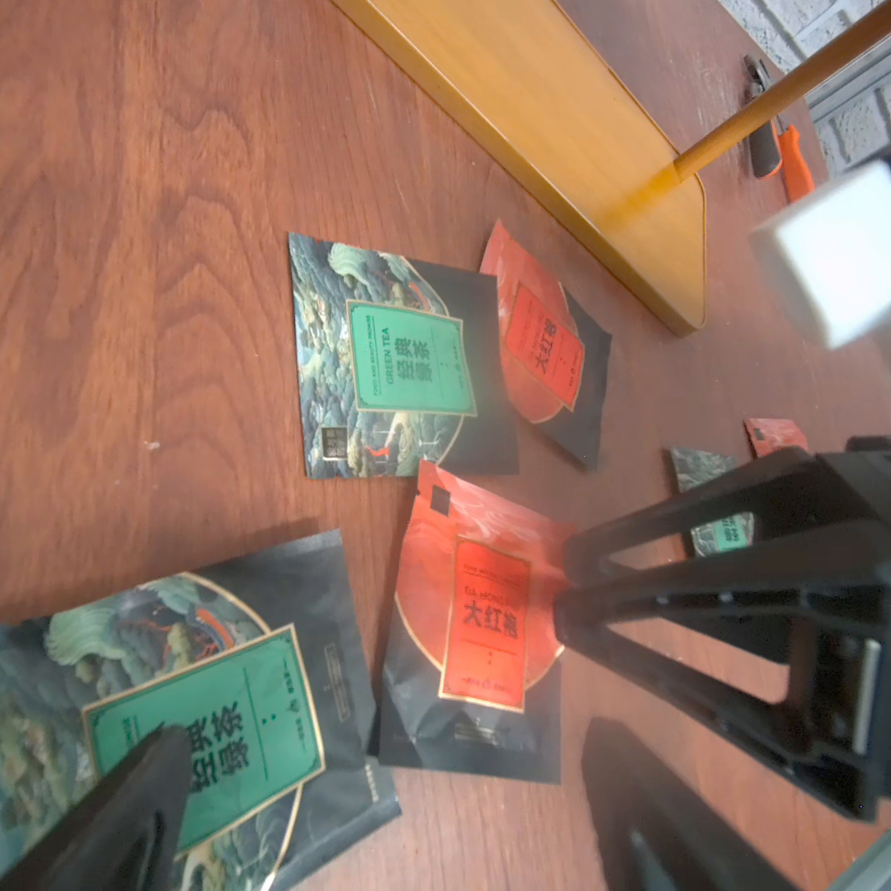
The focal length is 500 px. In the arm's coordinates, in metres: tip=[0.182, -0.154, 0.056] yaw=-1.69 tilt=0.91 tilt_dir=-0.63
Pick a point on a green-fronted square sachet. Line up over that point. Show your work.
Green-fronted square sachet: at (167, 694)
Where the gripper would land: (293, 705)
Offset right in the image ≈ -0.032 m
Offset up in the image ≈ 0.005 m
Image right, in the arm's axes = (cos(yaw), sin(yaw)) = (cos(-1.69), sin(-1.69)) = (-0.119, -0.993)
Image up, in the arm's axes = (-sin(yaw), cos(yaw)) = (0.993, -0.119)
Move = offset right × image right + offset up × image up = -0.032 × (-0.119, -0.993) + 0.005 × (0.993, -0.119) = (0.009, 0.031) m
Target = tip + move = (0.182, -0.154) + (0.009, 0.031) = (0.191, -0.123) m
Distance to move = √(0.009² + 0.031²) = 0.032 m
Lined up before the move (within 0.02 m)? 0.032 ≥ 0.02, so no
